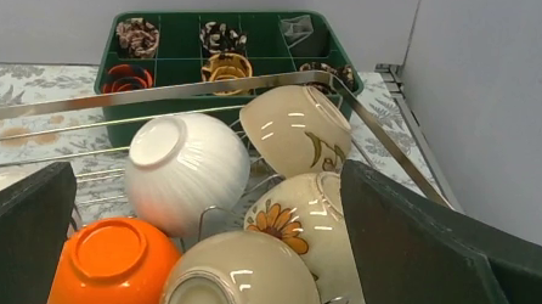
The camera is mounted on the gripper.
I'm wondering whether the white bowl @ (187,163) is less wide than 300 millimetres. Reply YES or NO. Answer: YES
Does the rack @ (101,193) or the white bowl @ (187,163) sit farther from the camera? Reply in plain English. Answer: Between the rack @ (101,193) and the white bowl @ (187,163), the one lying at greater depth is the rack.
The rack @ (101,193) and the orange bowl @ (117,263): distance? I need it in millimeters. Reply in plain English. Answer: The 3D distance between the rack @ (101,193) and the orange bowl @ (117,263) comes to 180 millimetres.
